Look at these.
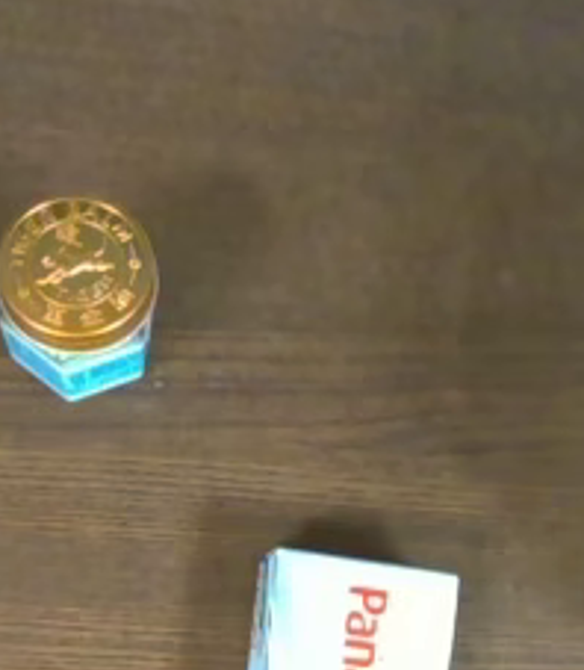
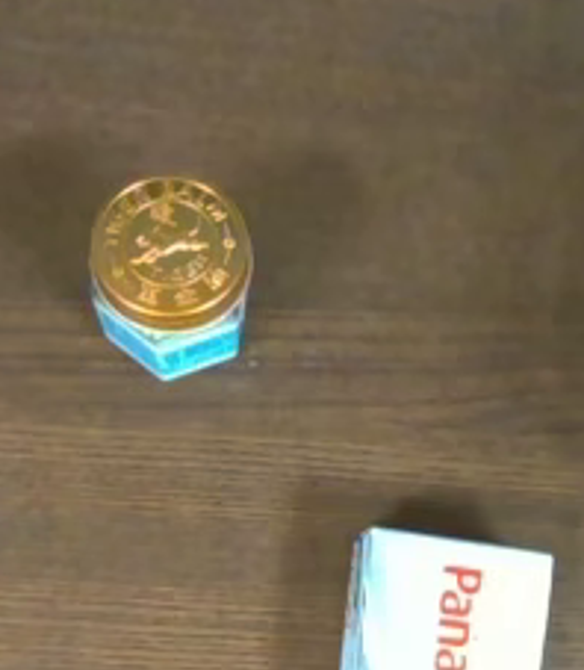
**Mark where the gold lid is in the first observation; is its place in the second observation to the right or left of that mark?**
Right

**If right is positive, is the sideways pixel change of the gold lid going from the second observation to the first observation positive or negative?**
Negative

